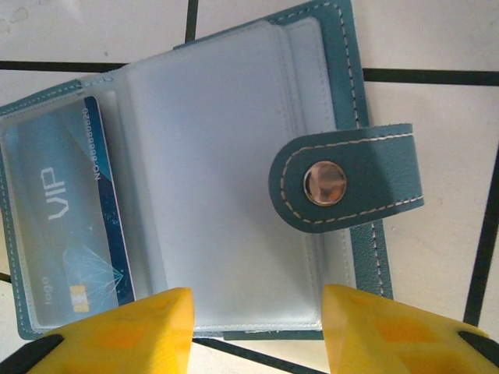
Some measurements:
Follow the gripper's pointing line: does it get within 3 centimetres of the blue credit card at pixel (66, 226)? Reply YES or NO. NO
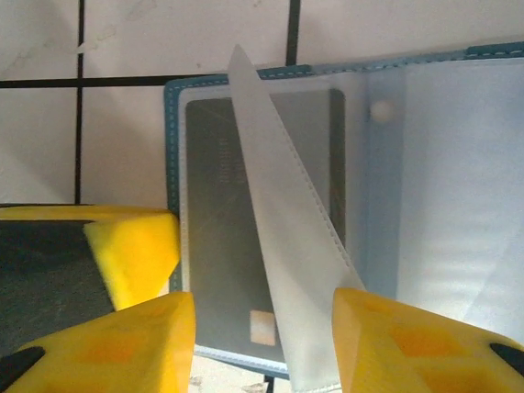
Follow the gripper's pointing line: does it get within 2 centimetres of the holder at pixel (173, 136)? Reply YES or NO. NO
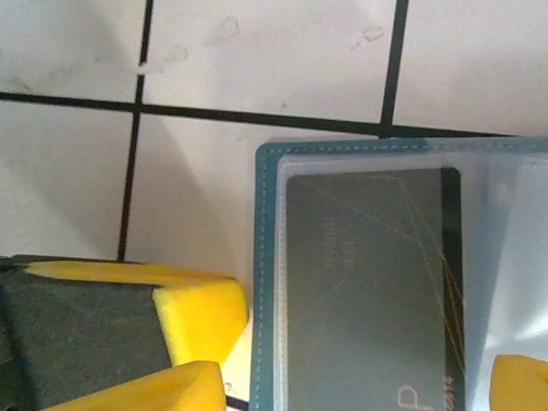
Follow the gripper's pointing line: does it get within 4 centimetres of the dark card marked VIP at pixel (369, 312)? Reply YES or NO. YES
